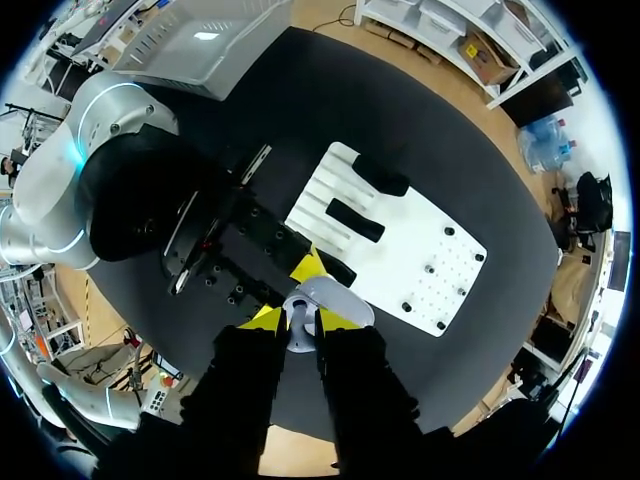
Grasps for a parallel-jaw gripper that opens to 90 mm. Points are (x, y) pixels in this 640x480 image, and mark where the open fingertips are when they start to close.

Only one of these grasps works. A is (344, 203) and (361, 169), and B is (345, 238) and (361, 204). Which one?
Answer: B

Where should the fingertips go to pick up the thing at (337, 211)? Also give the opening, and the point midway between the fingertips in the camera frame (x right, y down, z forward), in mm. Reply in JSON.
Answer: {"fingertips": [[342, 235], [360, 205]], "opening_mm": 42, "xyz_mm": [51, -15, 245]}

